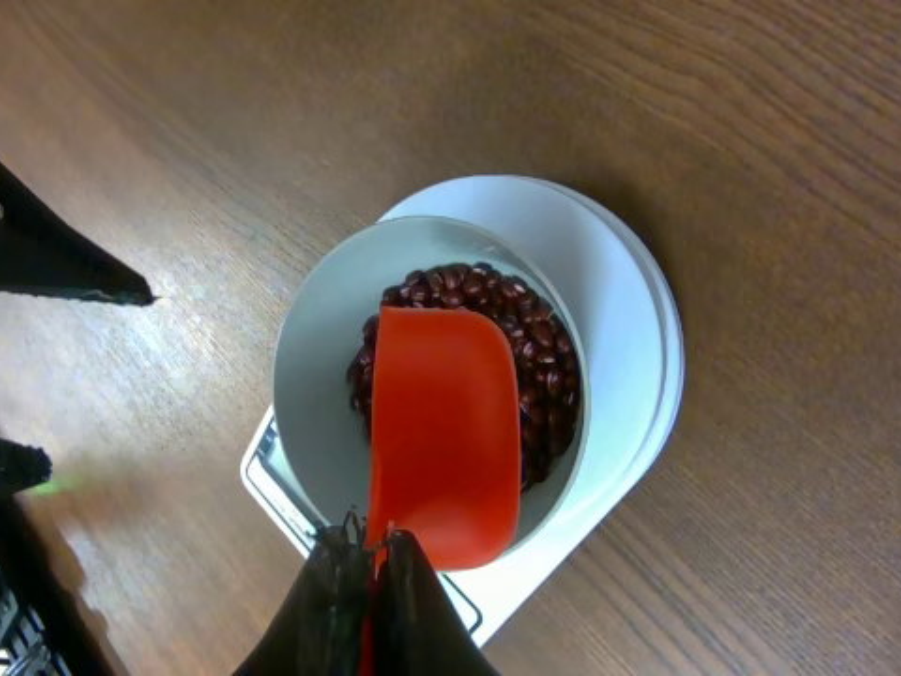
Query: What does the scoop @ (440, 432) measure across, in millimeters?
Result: 29 mm
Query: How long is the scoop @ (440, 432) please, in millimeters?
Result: 51 mm
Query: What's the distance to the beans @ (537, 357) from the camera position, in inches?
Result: 8.6 in
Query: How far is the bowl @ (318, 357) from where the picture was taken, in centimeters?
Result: 25.0 cm
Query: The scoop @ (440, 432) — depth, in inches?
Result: 4.6 in
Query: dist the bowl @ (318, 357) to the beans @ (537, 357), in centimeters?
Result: 8.7 cm
